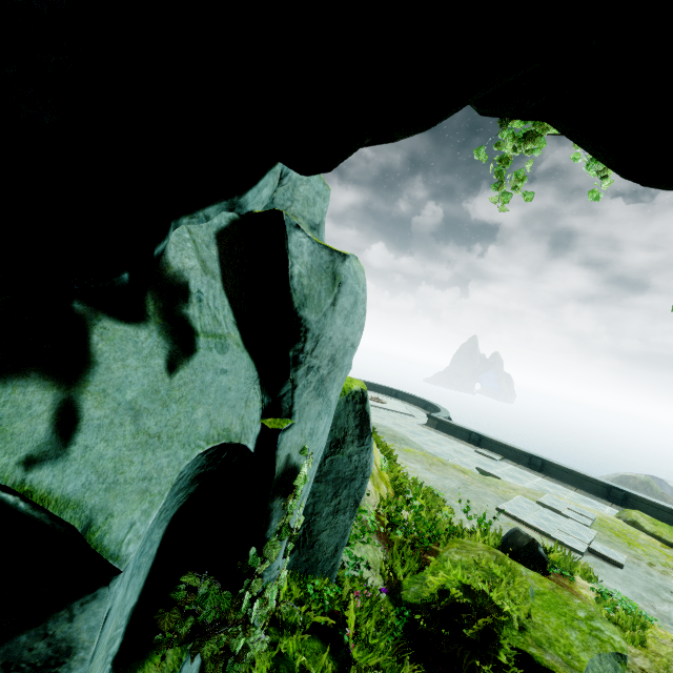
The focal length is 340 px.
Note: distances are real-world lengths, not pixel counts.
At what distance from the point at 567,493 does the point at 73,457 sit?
2115 cm

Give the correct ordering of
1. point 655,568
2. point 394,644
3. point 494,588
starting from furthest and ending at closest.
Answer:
point 655,568
point 494,588
point 394,644

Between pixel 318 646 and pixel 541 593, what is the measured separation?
381cm

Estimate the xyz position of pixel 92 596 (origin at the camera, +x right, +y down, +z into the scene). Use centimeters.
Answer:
(-131, 139, 180)

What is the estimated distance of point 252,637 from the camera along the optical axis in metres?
3.26

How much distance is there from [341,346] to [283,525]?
6.14ft

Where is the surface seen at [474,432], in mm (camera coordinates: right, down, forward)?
(9163, 6376, 22297)

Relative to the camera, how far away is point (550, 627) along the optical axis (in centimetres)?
456

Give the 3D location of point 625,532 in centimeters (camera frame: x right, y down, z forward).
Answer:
(1021, 693, 1190)

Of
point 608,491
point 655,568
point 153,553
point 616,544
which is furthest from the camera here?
point 608,491

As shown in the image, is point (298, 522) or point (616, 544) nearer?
point (298, 522)

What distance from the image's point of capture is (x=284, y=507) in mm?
3170

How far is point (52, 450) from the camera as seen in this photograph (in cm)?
152

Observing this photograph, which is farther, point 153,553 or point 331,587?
point 331,587

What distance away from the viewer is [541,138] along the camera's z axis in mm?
3512

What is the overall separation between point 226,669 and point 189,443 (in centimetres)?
234

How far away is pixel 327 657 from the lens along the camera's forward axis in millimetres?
3609

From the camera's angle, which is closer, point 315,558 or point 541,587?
point 315,558

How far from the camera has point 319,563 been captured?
458 cm

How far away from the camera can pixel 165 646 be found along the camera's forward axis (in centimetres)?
262

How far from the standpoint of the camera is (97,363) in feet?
5.77

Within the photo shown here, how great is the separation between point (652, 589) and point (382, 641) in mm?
9607

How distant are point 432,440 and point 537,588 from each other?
15990 mm
